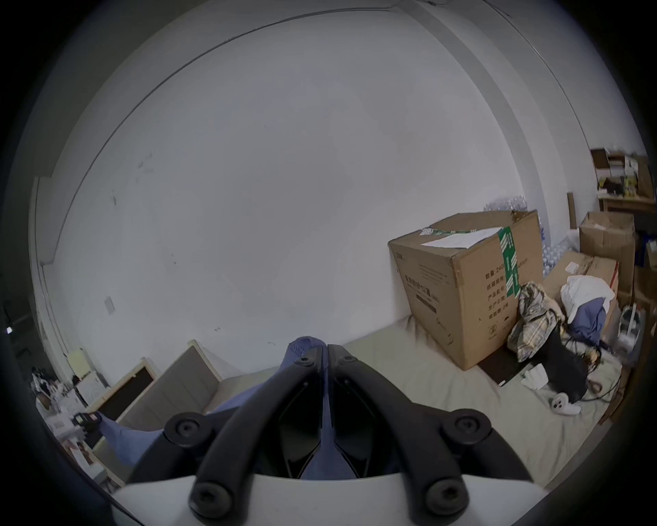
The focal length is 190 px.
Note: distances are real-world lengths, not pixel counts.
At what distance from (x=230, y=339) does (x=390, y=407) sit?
4.604 feet

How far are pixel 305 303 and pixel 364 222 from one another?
58.8 cm

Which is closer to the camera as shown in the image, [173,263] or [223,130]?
[223,130]

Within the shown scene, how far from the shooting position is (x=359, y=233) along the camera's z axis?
108.5 centimetres

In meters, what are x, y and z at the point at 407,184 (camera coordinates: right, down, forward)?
(0.466, -0.469, 1.036)

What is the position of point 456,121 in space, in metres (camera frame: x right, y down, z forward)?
(0.919, -1.021, 0.949)

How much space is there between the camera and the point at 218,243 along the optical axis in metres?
1.068

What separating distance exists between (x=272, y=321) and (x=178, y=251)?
802mm

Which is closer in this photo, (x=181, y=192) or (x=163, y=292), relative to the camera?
(x=181, y=192)

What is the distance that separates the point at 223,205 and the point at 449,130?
1.568 metres

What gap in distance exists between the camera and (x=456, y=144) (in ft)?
3.230

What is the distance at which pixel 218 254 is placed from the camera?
107.9 centimetres

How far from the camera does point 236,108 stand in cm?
91.8

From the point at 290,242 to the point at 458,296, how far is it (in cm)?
87.1

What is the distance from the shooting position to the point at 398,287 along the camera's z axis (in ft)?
3.762

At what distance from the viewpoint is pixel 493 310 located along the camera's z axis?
525 millimetres

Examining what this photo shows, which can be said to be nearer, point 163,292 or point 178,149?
point 178,149

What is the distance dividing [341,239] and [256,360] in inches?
39.60

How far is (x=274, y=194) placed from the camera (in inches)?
40.65

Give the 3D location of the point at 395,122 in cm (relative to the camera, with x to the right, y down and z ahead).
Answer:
(41.6, -87.4, 96.0)

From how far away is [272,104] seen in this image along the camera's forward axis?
92.7cm
